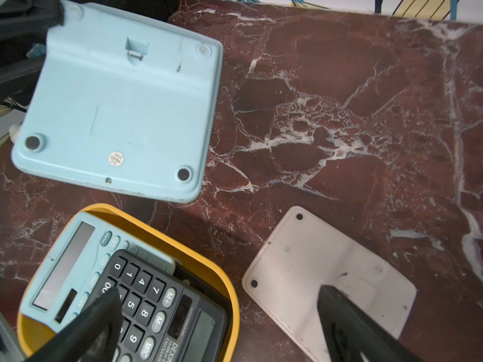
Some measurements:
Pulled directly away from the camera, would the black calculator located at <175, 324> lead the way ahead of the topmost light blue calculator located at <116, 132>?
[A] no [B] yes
[B] yes

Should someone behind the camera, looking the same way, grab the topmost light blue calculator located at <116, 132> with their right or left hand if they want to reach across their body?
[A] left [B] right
[B] right

